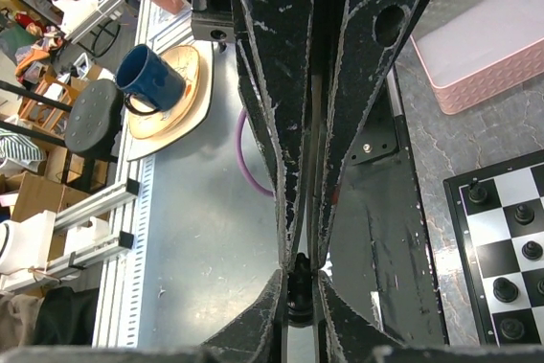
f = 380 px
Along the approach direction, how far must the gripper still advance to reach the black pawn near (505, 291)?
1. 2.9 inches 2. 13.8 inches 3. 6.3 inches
1.
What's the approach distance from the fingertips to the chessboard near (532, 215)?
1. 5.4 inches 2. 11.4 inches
1.
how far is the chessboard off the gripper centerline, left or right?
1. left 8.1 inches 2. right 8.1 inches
2.
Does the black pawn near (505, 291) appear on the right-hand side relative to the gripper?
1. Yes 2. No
1.
